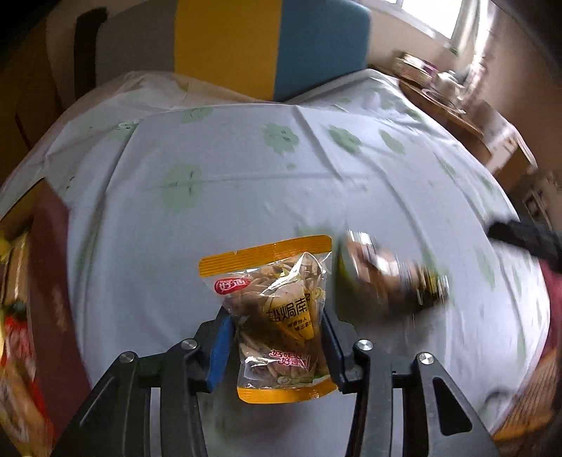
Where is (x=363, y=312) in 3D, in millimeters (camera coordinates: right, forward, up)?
(64, 143, -49)

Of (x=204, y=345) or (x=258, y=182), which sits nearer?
(x=204, y=345)

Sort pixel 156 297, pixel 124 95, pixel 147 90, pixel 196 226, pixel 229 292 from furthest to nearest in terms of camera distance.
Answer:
pixel 147 90
pixel 124 95
pixel 196 226
pixel 156 297
pixel 229 292

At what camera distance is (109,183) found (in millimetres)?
174

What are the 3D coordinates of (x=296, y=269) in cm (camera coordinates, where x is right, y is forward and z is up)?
(1.0, 10.3, -1.2)

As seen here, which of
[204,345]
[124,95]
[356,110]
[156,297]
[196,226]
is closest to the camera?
[204,345]

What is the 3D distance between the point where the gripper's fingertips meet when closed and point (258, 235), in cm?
5.7

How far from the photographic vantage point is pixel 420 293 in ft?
0.40

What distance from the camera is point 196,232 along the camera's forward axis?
160mm

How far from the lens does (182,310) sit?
5.06 inches

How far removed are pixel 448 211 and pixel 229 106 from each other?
1.151 feet

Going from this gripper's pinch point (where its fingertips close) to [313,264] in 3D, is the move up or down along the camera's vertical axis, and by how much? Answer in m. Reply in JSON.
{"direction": "up", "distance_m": 0.025}

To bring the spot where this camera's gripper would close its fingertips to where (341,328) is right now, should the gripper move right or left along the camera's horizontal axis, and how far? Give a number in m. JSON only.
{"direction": "right", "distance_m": 0.029}

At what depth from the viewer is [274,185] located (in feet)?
0.65

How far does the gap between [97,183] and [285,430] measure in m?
0.29

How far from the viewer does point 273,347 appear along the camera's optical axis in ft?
0.30

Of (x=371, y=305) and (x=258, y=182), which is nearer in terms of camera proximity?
(x=371, y=305)

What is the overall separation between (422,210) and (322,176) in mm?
131

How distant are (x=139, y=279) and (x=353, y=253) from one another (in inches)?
6.01

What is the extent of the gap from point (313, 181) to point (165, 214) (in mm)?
143

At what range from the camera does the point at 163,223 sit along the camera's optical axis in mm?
160

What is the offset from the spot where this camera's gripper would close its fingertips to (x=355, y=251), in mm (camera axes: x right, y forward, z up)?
(56, 13, 30)

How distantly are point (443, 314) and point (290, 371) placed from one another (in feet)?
0.52

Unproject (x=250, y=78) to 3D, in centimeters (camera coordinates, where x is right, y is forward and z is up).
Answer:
(-9.2, 61.4, 60.7)

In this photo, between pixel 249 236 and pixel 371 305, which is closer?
pixel 371 305

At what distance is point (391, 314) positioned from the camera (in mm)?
144

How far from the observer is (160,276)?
0.14m
